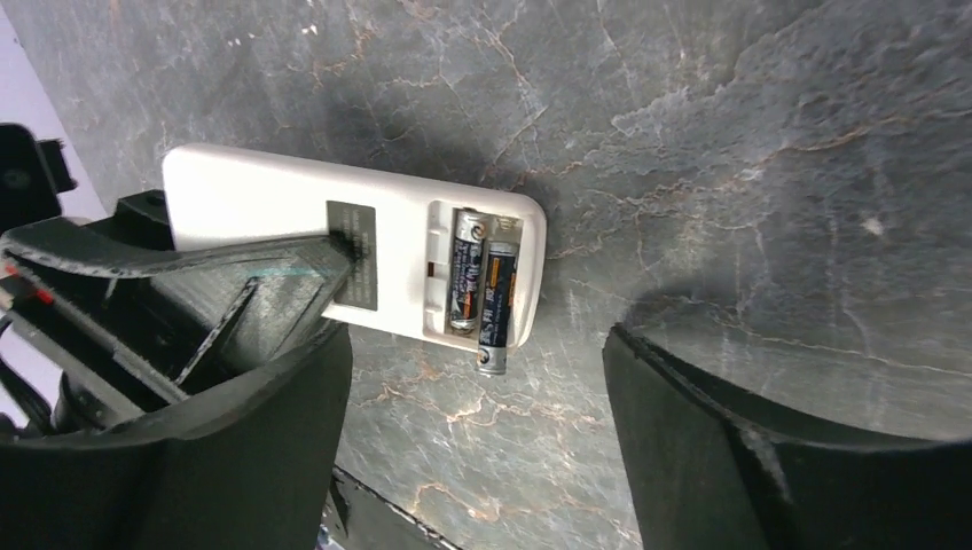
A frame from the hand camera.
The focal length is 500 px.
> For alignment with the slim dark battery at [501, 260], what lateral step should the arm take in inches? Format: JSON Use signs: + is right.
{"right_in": 0.3}
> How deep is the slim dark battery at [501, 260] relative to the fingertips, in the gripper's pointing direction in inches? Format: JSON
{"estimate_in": 0.7}
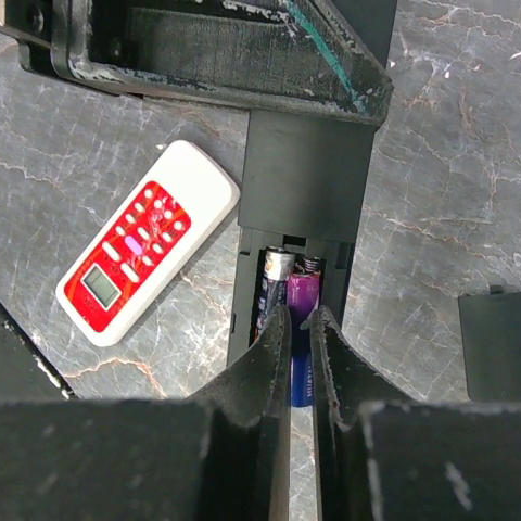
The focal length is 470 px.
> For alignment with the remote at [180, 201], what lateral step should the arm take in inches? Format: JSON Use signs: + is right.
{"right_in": -2.9}
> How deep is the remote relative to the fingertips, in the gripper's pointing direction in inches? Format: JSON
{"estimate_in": 4.8}
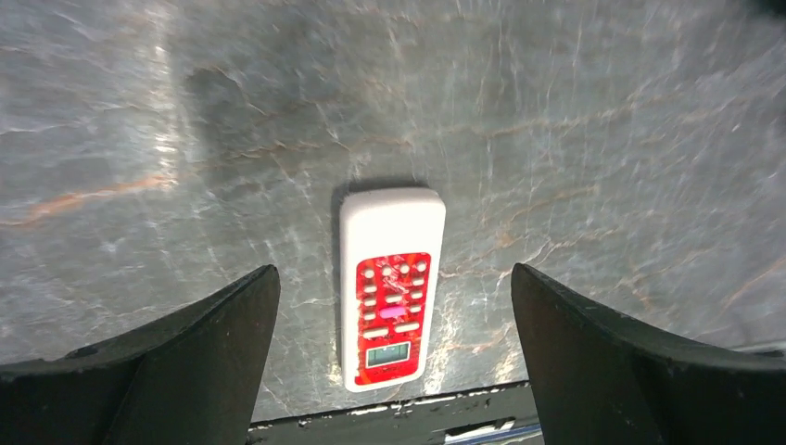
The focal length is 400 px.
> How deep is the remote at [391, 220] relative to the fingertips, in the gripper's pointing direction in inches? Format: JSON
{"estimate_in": 1.8}
